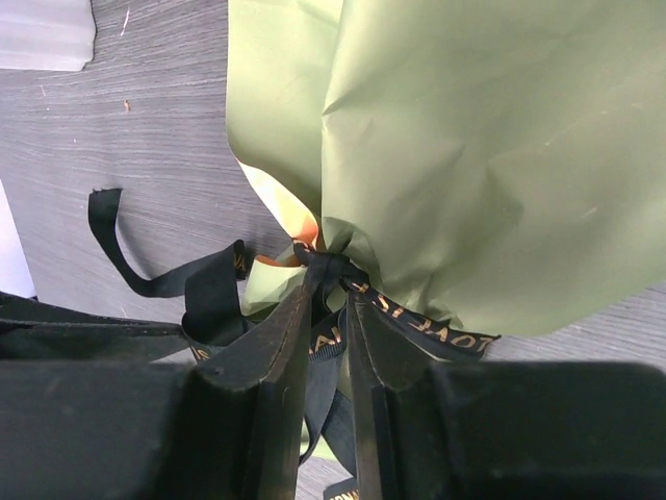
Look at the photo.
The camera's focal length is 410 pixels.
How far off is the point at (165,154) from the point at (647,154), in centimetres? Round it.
They're about 29cm apart.
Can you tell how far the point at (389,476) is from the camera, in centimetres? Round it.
It's about 6cm away.
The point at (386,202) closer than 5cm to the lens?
Nope.
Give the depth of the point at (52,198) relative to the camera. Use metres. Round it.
Its depth is about 0.48m.
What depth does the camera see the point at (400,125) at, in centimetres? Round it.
The point at (400,125) sits about 12cm away.
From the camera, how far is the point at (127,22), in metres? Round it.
Its depth is about 0.29m.
